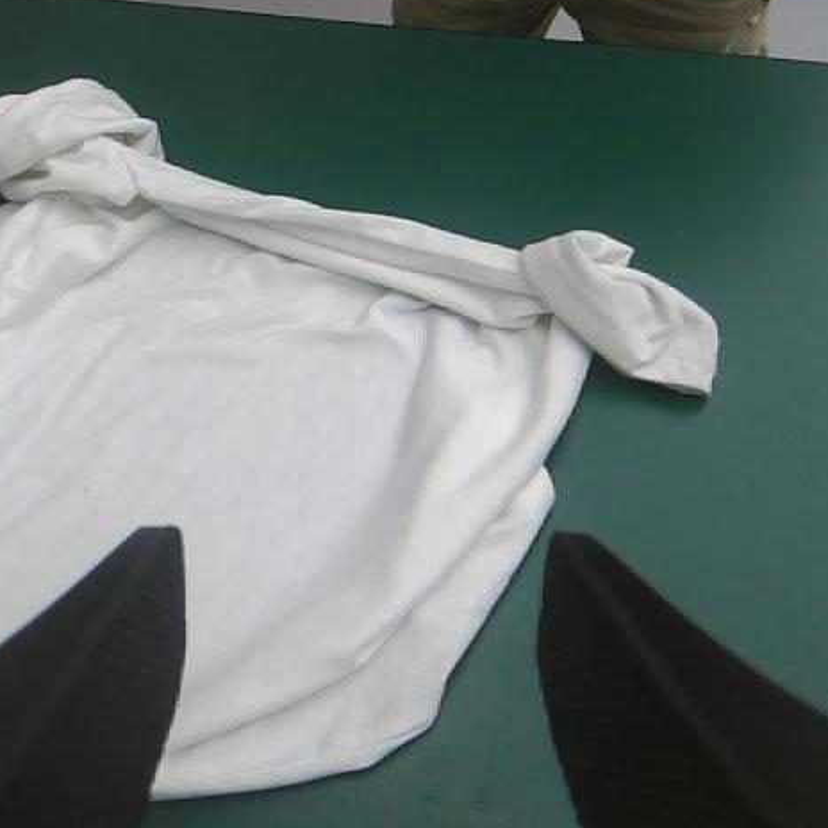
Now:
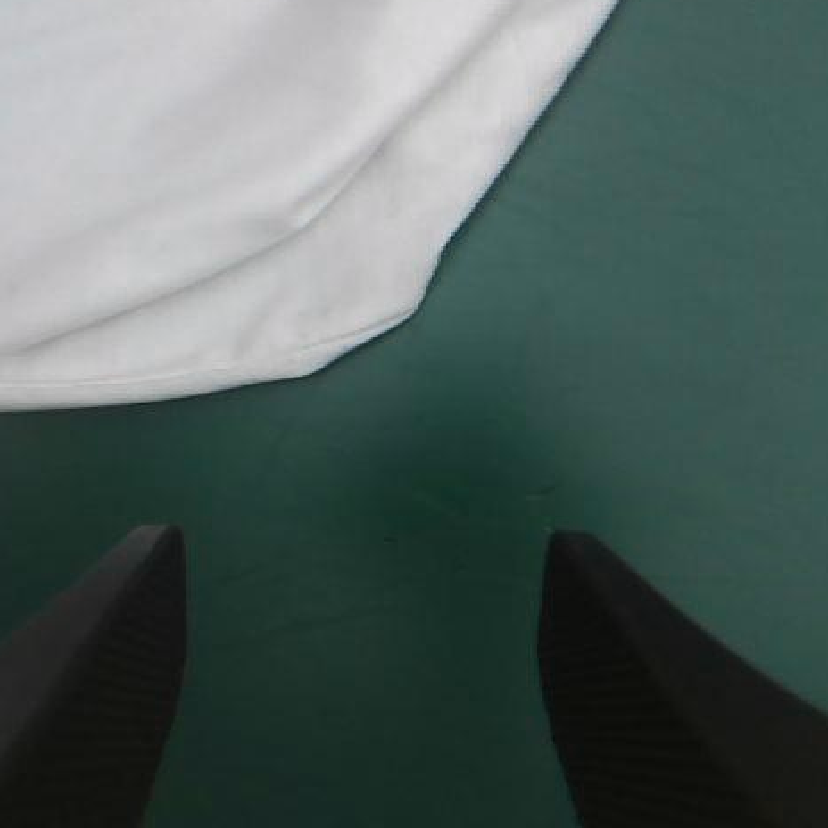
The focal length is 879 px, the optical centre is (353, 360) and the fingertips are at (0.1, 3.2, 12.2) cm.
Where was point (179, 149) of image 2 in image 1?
[287, 615]
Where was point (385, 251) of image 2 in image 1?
[412, 681]
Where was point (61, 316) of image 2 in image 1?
[206, 725]
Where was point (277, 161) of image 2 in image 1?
[347, 623]
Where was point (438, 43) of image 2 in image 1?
[437, 557]
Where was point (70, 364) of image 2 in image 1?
[209, 760]
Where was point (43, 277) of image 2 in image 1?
[196, 699]
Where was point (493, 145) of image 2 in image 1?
[472, 616]
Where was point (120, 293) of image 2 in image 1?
[245, 709]
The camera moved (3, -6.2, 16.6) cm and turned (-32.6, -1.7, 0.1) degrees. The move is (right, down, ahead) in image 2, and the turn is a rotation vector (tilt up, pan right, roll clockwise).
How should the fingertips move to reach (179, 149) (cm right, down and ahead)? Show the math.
Match in image 1: (287, 615)
Lens distortion: small
With the camera's turn undone = (287, 615) rotated by (32.6, 1.7, -0.1) degrees = (314, 101)
Parallax in x = 314 - 179 = 135 px
Pixels from centre = 314 - 353 = -39 px
Depth = (focal length * move right - pixels from centre * move ahead) / parallax = (879 * 3 - (-39) * 16.6) / 135 = (2637 - (-647.4)) / 135 = 3284.4 / 135 = 24.3 cm
Right of the camera = (x - centre x) * depth / focal length = (179 - 353) * 24.3 / 879 = -4.8 cm
Down from the camera = (y - centre y) * depth / focal length = (149 - 360) * 24.3 / 879 = -5.8 cm
From the fingertips = (right, down, depth) - fingertips = (-4.8, -5.8, 24.3) - (0.1, 3.2, 12.2) = (-4.9, -9.0, 12.1) cm
Would the fingertips close on that exact spot? no
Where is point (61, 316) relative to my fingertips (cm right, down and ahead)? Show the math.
Match in image 1: (206, 725)
Lens distortion: small
With the camera's turn undone = (206, 725) rotated by (32.6, 1.7, -0.1) degrees = (242, 204)
Parallax in x = 242 - 61 = 181 px
Pixels from centre = 242 - 353 = -111 px
Depth = (focal length * move right - pixels from centre * move ahead) / parallax = (879 * 3 - (-111) * 16.6) / 181 = (2637 - (-1842.6)) / 181 = 4479.6 / 181 = 24.7 cm
Right of the camera = (x - centre x) * depth / focal length = (61 - 353) * 24.7 / 879 = -8.2 cm
Down from the camera = (y - centre y) * depth / focal length = (316 - 360) * 24.7 / 879 = -1.2 cm
From the fingertips = (right, down, depth) - fingertips = (-8.2, -1.2, 24.7) - (0.1, 3.2, 12.2) = (-8.3, -4.4, 12.5) cm
Would the fingertips close on that exact spot? no
